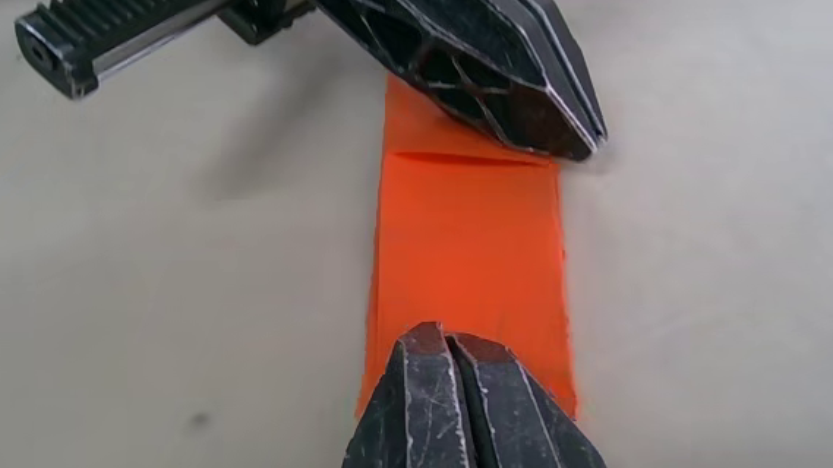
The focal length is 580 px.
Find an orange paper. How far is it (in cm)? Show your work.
Pixel: (469, 214)
Endpoints: (377, 245), (563, 248)
Size in pixels = sqrt((563 - 377)**2 + (248 - 245)**2) = 186 px
True size ~ 3.7 cm
Depth = focal length * true size / size in pixels = 580 * 3.7 / 186 = 11.5 cm
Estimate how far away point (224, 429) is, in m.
0.104
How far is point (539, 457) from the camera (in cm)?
6.5
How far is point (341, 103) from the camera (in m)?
0.138
